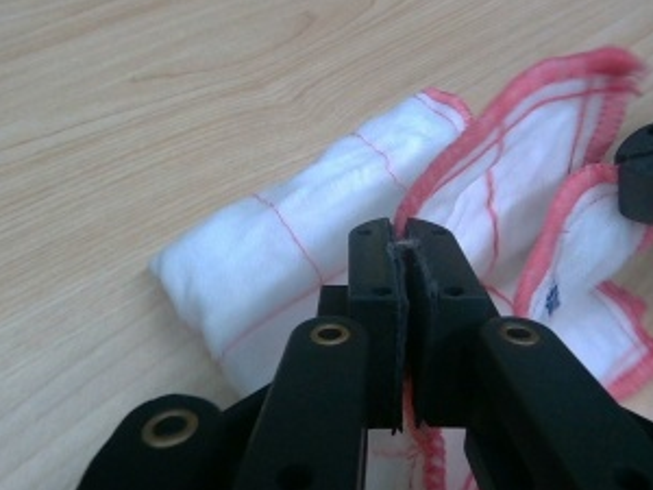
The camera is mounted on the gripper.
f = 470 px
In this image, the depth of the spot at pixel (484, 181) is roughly 12.8 cm.
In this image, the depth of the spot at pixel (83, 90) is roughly 20.6 cm.
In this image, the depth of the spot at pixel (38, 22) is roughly 22.5 cm.
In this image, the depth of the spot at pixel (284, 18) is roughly 24.4 cm.
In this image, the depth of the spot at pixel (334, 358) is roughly 6.7 cm.
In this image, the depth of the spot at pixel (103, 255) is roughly 16.9 cm.
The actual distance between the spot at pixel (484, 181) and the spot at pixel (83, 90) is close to 17.3 cm.
